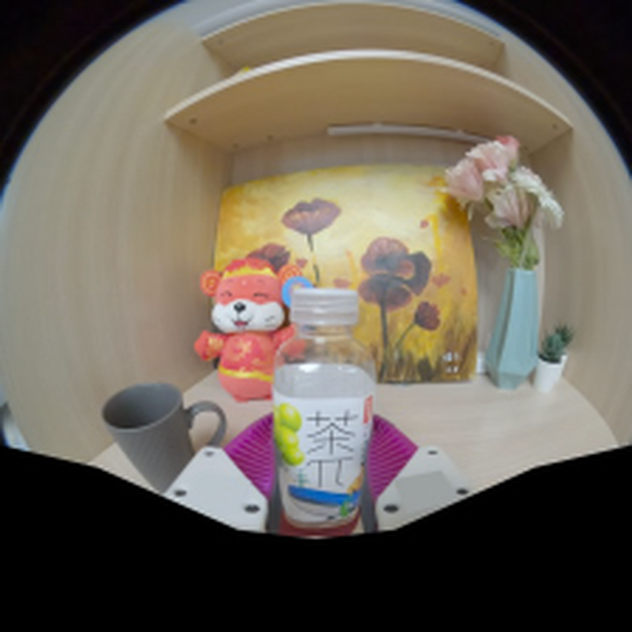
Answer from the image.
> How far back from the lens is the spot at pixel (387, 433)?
11.8 centimeters
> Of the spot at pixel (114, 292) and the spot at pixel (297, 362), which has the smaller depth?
The spot at pixel (297, 362)
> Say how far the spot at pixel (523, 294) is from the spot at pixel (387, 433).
33.8 centimeters
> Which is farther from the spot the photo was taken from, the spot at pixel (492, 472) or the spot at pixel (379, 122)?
The spot at pixel (379, 122)
